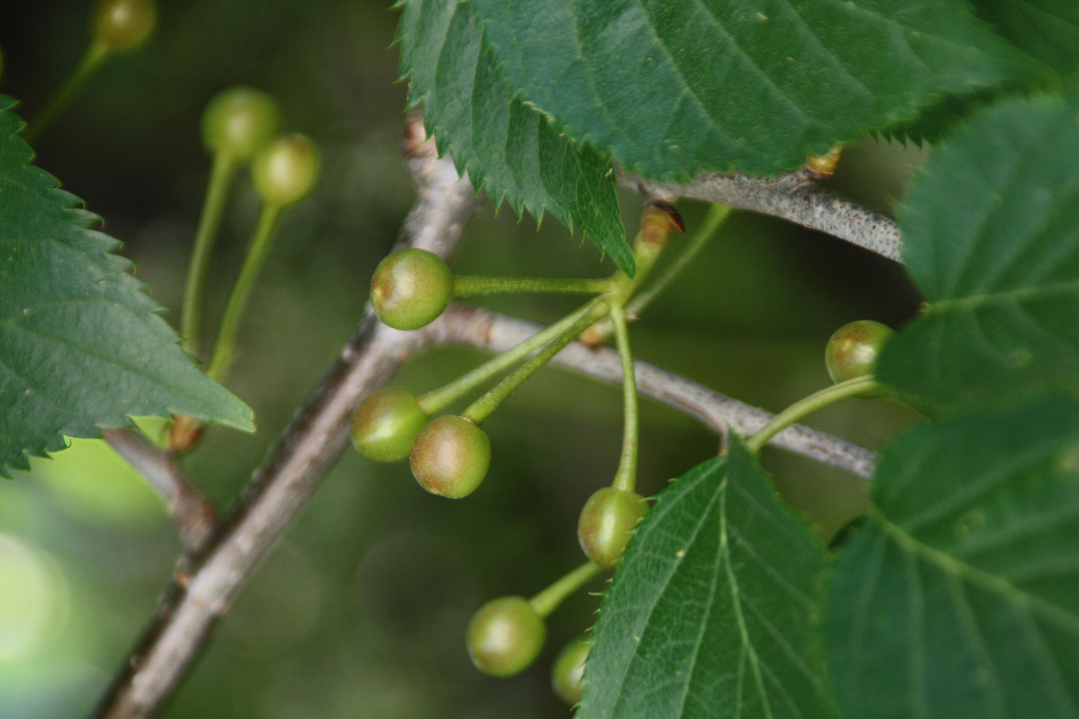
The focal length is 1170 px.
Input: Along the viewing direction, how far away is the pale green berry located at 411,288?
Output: Around 10.2 cm
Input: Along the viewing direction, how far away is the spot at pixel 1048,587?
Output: Around 7.3 cm
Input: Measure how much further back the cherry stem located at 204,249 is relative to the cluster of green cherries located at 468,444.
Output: Around 3.2 cm
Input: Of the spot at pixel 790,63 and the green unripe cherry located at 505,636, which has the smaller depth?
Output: The spot at pixel 790,63
